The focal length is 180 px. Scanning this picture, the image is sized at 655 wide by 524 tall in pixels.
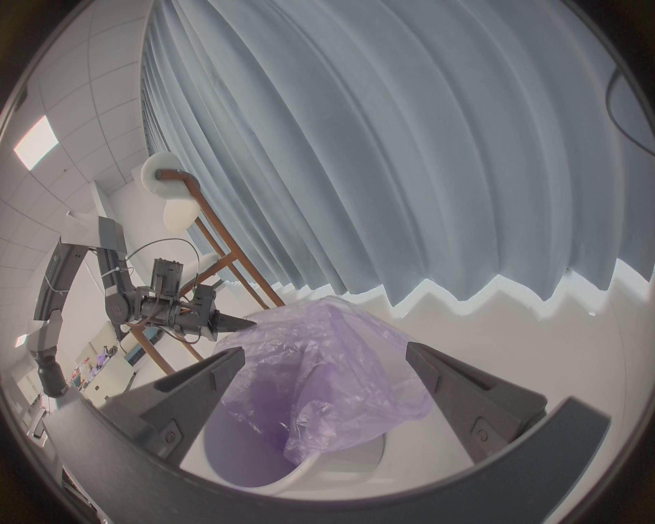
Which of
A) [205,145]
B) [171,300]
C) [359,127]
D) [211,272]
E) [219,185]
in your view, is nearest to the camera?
[171,300]

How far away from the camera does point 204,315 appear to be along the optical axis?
0.788ft

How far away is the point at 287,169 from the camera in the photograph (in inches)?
19.12

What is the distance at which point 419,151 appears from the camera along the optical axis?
0.263 metres

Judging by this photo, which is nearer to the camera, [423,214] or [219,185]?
[423,214]

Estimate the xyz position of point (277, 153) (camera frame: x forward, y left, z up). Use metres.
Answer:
(0.467, 0.147, 0.331)

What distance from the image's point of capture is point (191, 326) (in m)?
0.235

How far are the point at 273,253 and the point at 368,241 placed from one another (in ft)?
1.866

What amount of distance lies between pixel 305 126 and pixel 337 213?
264 millimetres

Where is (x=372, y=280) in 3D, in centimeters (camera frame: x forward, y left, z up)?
(62.0, -16.0, -5.8)

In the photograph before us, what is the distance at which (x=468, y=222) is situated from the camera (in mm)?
303

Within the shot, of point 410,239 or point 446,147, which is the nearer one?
point 446,147

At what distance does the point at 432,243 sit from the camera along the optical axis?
400mm

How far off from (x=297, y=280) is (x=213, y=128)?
0.853 metres

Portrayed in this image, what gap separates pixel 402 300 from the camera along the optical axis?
50.5cm

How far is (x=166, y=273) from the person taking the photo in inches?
9.52

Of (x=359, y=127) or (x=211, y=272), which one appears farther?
(x=211, y=272)

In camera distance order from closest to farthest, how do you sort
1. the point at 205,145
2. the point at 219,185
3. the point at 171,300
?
the point at 171,300, the point at 205,145, the point at 219,185

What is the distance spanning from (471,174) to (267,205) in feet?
2.214

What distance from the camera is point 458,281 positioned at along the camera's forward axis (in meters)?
0.364

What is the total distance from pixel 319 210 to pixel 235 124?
420 millimetres

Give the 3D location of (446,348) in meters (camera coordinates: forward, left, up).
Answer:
(0.331, -0.271, -0.190)

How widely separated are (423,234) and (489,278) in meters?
0.214
